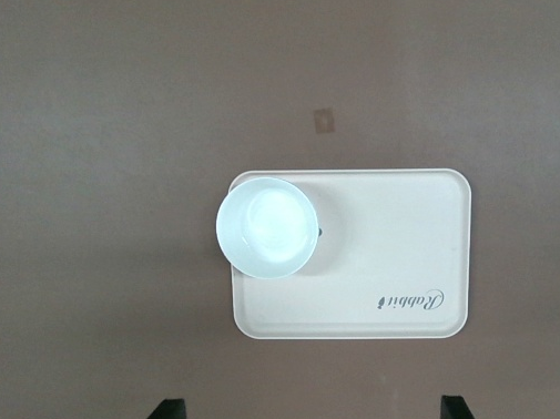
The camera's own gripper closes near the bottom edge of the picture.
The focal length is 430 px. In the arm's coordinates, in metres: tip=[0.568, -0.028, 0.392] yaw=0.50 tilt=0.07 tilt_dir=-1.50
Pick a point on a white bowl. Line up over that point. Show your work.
White bowl: pixel (266, 221)
Going straight down, the gripper lands at: (344, 243)
Offset right in the picture ≈ -0.096 m
Offset up in the picture ≈ 0.033 m
Picture right, in the arm's axes = (cos(yaw), sin(yaw)) = (cos(0.50), sin(0.50)) = (0.878, 0.479)
Picture up, in the arm's axes = (-sin(yaw), cos(yaw)) = (-0.479, 0.878)
Move = offset right × picture right + offset up × picture up = -0.096 × (0.878, 0.479) + 0.033 × (-0.479, 0.878) = (-0.100, -0.017) m
Target = tip + move = (0.568, -0.028) + (-0.100, -0.017) = (0.468, -0.045) m
Length of the move = √((-0.100)² + (-0.017)²) = 0.101 m
Lined up before moving (within 0.02 m)? 0.101 ≥ 0.02, so no
